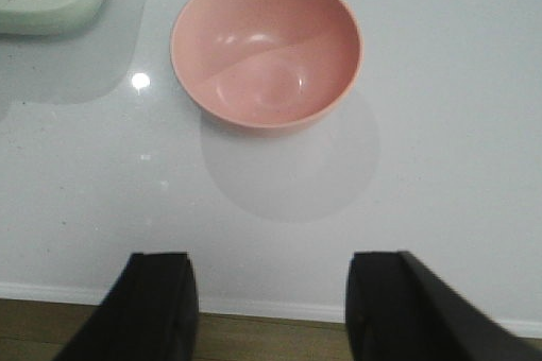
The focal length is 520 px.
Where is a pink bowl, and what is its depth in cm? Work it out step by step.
Pixel: (266, 41)
Edge pixels: (171, 50), (360, 50)
Size in the image = 360 − 171 = 189 px
Physical size ≈ 13.5 cm
Depth = focal length × physical size / size in the image = 520 × 13.5 / 189 = 37.1 cm
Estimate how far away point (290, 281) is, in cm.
35.7
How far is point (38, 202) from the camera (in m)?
0.378
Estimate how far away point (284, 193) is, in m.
0.384
